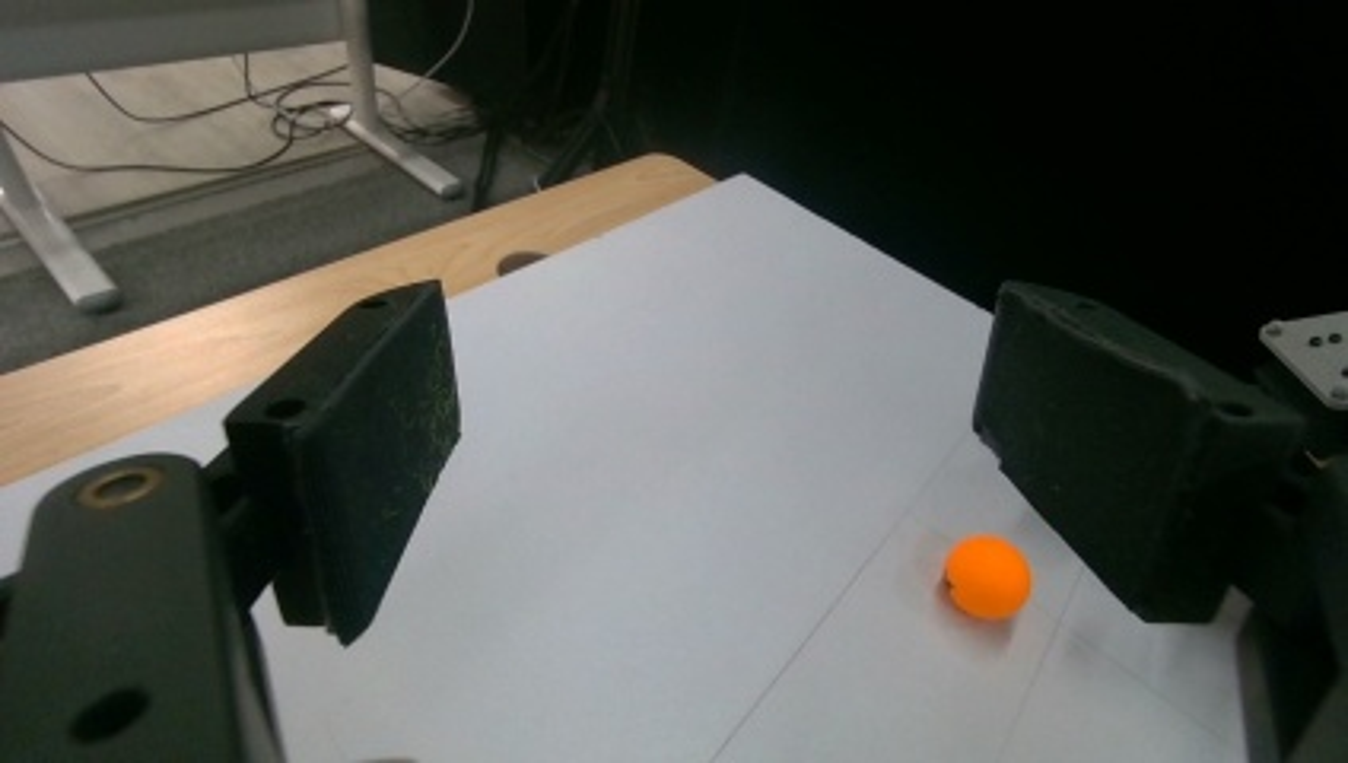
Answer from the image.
**Question:** Looking at the ball, how wide is it?
a) 6 centimetres
b) 10 centimetres
c) 4 centimetres
d) 15 centimetres
**Answer:** c

